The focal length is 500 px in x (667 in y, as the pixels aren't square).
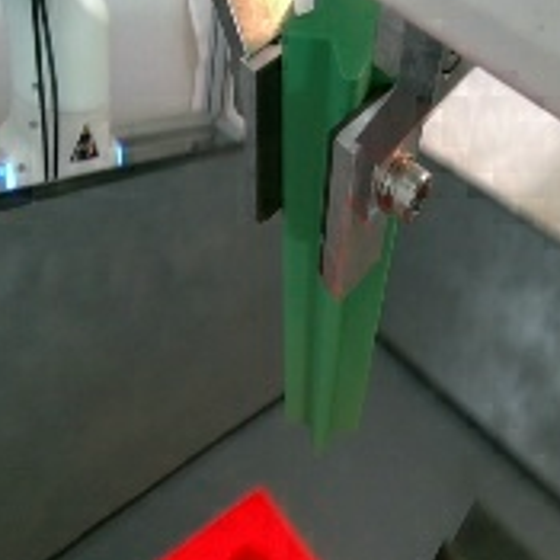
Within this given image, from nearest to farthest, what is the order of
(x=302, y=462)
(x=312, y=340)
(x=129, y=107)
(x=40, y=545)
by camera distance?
(x=312, y=340) → (x=40, y=545) → (x=302, y=462) → (x=129, y=107)

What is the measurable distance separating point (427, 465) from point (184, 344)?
0.926 ft

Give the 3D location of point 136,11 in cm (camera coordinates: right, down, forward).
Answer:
(-27.9, -38.9, 99.6)

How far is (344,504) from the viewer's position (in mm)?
483

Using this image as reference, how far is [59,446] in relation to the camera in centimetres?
39.5

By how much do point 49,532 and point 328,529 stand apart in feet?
0.79

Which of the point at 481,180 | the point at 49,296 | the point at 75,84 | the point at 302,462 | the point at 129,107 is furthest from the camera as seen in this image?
the point at 129,107

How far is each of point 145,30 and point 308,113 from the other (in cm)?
99.8

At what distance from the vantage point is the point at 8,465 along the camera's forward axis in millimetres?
370

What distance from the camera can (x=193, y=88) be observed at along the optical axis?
3.756 feet

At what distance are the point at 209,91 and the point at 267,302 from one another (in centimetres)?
65.3

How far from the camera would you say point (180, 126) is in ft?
3.45

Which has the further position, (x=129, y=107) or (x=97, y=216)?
(x=129, y=107)

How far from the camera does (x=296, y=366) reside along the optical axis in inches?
7.26

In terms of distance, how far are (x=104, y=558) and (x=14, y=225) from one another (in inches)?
8.41

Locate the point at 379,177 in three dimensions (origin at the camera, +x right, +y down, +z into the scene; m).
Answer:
(0.022, -0.017, 0.112)

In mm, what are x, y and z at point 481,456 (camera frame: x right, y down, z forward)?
(234, 153, 570)

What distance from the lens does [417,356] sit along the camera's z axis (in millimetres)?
642

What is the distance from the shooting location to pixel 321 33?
11.8cm

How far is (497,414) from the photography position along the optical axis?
1.923ft

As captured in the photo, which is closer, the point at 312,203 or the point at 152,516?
the point at 312,203

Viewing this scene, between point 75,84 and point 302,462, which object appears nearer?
point 302,462

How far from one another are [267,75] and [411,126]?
3.5cm
